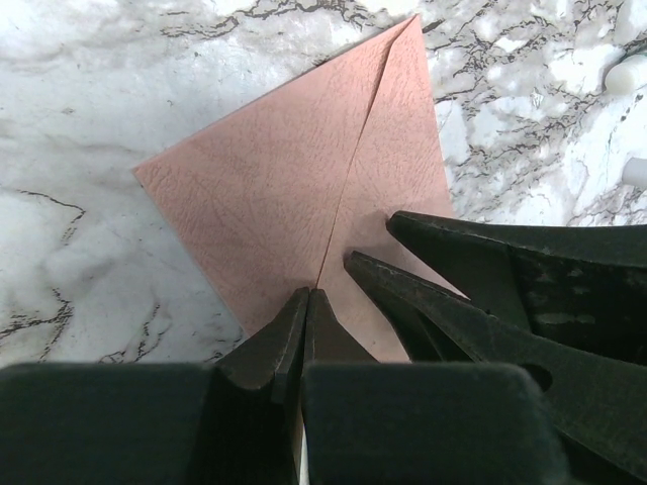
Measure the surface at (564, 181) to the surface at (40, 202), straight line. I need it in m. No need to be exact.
0.26 metres
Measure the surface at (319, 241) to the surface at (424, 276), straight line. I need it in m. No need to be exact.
0.07 metres
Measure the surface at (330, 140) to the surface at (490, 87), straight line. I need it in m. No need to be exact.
0.09 metres
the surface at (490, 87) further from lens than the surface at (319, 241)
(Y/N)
Y
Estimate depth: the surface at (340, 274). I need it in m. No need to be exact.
0.16 metres
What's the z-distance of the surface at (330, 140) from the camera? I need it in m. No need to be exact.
0.14 metres
